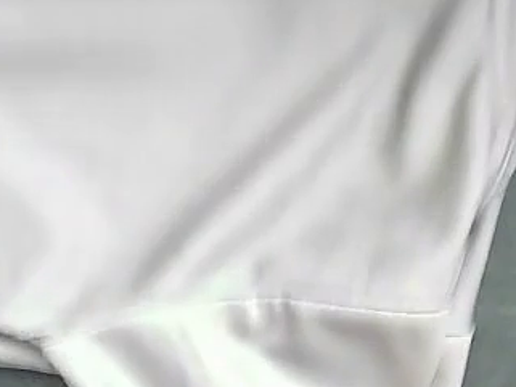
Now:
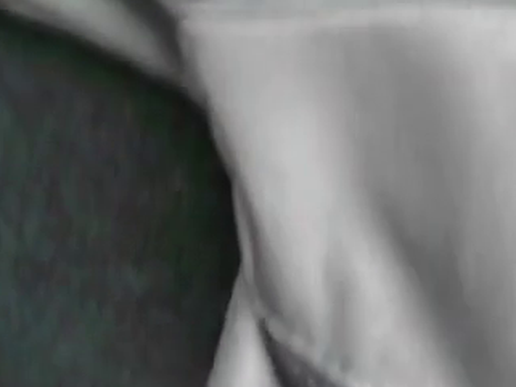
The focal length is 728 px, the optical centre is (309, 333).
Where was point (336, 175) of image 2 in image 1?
[131, 363]
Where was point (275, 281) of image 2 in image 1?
out of view
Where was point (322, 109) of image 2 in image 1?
[115, 338]
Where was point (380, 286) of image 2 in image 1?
out of view
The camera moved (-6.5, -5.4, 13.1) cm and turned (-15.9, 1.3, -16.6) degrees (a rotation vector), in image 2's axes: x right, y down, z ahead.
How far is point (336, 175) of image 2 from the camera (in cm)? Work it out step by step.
In image 1: (131, 363)
Lens distortion: small
Corrected for the turn = (131, 363) rotated by (15.9, -1.3, 16.6) degrees = (135, 102)
Disparity in x = 135 − 336 = -201 px
Pixels from centre = 135 − 309 = -174 px
Depth = (focal length × move right − pixels from centre × move ahead) / disparity = (728 × (-6.5) − (-174) × 13.1) / (-201) = (-4732 − (-2279.4)) / (-201) = -2452.6 / (-201) = 12.2 cm
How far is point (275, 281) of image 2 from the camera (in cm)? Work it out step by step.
In image 1: out of view, so can't triangulate
Depth ≈ 12.4 cm
